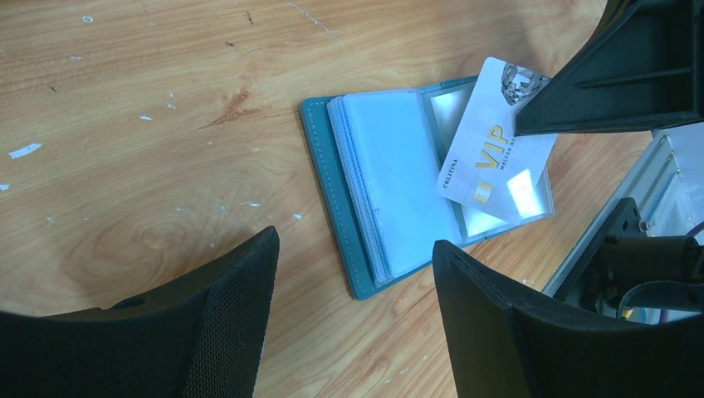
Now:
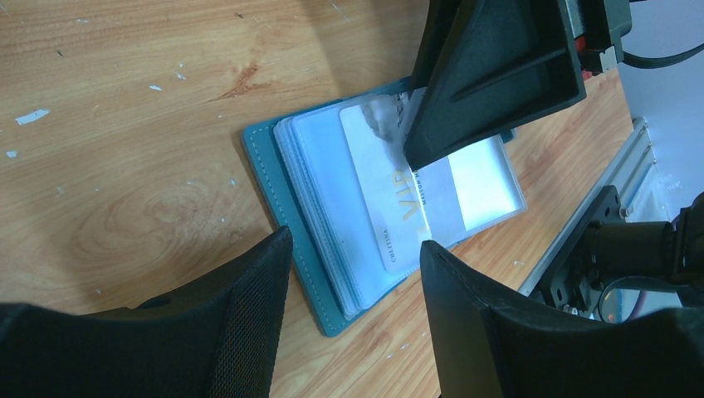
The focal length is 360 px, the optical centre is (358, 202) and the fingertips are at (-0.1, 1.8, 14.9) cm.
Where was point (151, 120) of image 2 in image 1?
[141, 149]
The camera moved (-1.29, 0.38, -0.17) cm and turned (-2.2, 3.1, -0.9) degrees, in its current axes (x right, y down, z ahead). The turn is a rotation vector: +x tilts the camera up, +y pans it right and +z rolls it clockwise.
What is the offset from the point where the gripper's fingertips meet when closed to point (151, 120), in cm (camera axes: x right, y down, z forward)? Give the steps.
Match in image 1: (141, 149)
Lens distortion: small
Corrected for the turn = (141, 149) rotated by (2.2, -3.1, 0.9) degrees = (113, 129)
Shift in x = 113 − 151 = -38 px
Pixels from centre = 113 − 358 = -245 px
Depth = (focal length × move right − pixels from centre × move ahead) / shift = (360 × (-1.29) − (-245) × (-0.17)) / (-38) = (-464.4 − 41.65) / (-38) = -506.05 / (-38) = 13.3 cm
Right of the camera = (x − centre x) × depth / focal length = (151 − 358) × 13.3 / 360 = -7.6 cm
Down from the camera = (y − centre y) × depth / focal length = (120 − 202) × 13.3 / 360 = -3.0 cm
Offset = (right, down, depth) − fingertips = (-7.6, -3.0, 13.3) − (-0.1, 1.8, 14.9) = (-7.5, -4.8, -1.6) cm
Between the fingers? no
